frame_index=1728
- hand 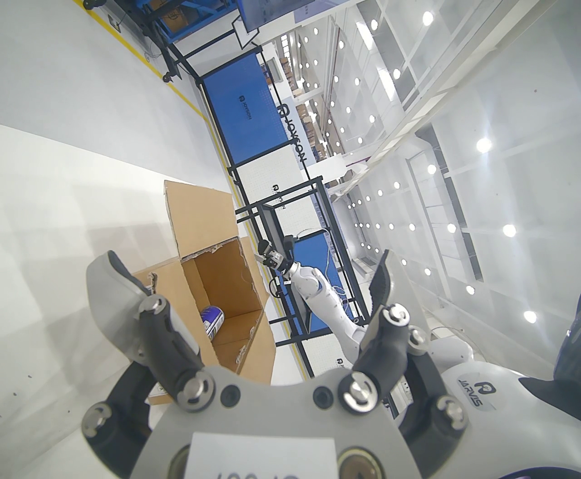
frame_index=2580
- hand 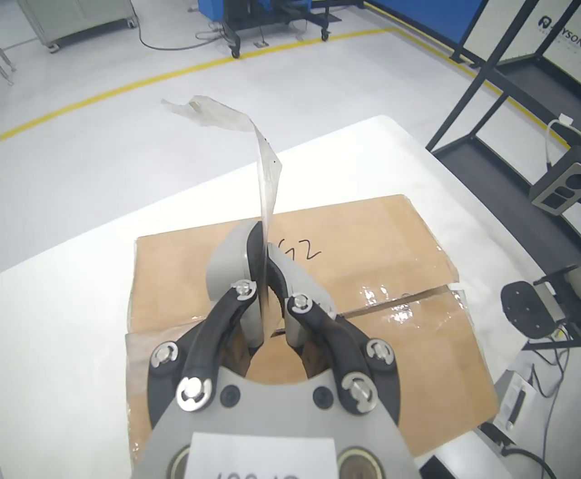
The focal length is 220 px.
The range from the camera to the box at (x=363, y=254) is 0.22 m.
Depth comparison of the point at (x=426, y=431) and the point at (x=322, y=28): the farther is the point at (x=322, y=28).
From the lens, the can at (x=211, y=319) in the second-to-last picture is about 0.53 m away.
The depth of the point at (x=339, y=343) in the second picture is 0.07 m.
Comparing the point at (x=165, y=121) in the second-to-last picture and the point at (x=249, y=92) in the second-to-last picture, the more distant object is the point at (x=249, y=92) in the second-to-last picture.
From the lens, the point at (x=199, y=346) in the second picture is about 0.07 m away.
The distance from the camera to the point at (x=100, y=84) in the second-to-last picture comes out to 1.35 m.
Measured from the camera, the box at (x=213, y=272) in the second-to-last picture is 0.65 m away.
